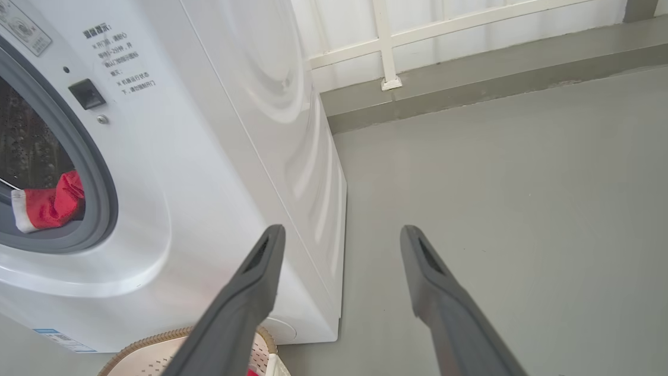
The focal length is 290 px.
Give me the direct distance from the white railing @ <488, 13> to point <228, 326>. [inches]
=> roughly 46.0 inches
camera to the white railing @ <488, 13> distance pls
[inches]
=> roughly 36.4 inches
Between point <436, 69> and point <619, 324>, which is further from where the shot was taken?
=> point <436, 69>
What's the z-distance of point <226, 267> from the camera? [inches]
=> roughly 14.0 inches
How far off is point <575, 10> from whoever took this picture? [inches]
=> roughly 38.2 inches
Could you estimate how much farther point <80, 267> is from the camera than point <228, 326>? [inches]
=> roughly 13.6 inches
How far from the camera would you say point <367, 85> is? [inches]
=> roughly 44.0 inches
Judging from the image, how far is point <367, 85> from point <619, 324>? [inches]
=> roughly 38.2 inches
